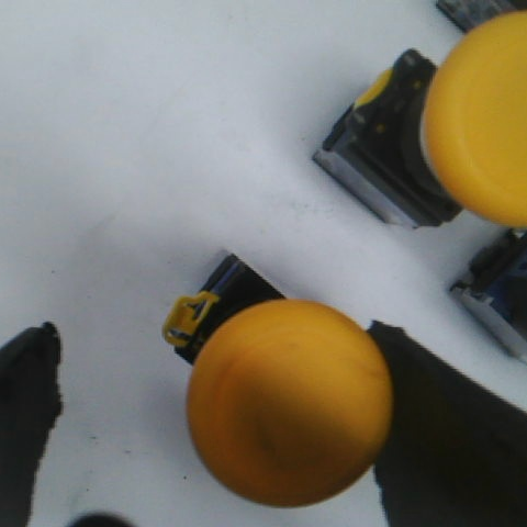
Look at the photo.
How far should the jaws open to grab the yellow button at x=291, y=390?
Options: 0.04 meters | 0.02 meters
0.04 meters
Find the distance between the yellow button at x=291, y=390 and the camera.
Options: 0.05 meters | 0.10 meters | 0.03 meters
0.10 meters
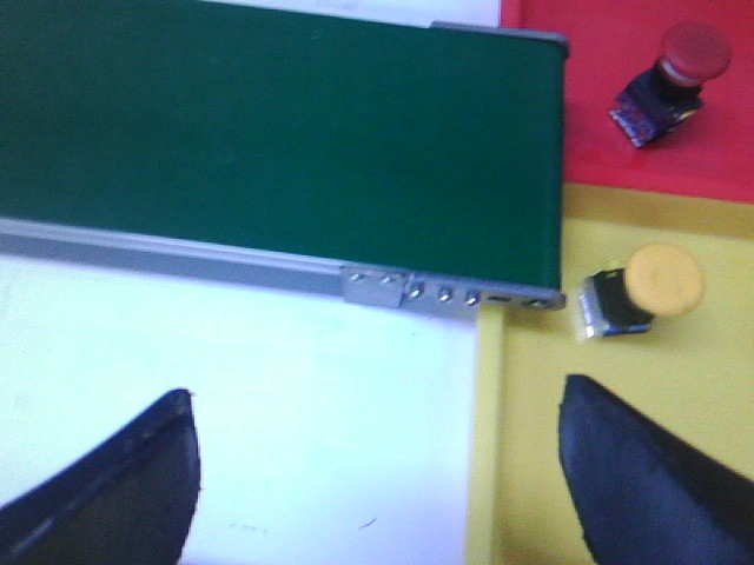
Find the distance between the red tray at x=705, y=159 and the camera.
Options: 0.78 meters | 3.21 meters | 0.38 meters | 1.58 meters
0.38 meters
